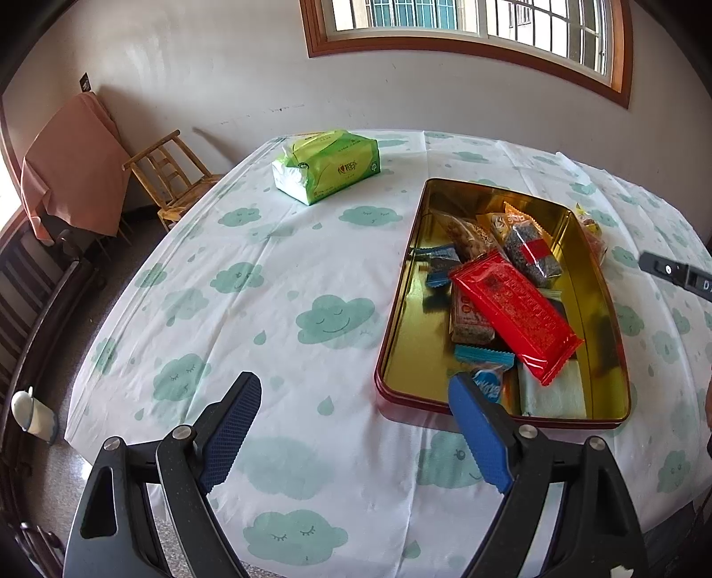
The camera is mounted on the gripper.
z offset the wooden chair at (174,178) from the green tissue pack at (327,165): 85.6 centimetres.
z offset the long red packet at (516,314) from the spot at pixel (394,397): 3.3 centimetres.
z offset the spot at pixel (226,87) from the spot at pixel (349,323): 74.3 centimetres.
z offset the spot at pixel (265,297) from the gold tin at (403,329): 3.9 centimetres.
